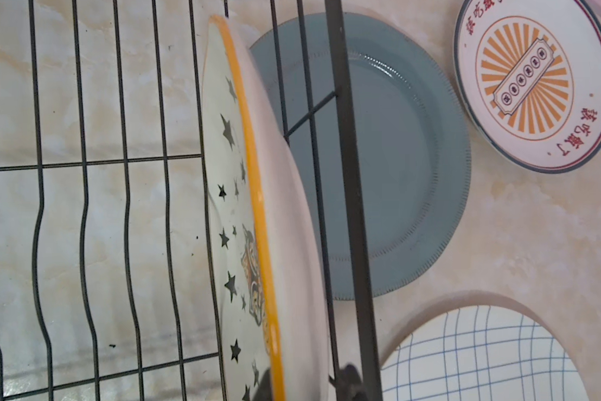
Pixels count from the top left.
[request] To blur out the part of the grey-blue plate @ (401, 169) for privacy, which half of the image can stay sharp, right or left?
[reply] left
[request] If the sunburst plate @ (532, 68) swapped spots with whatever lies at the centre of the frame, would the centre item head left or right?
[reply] right
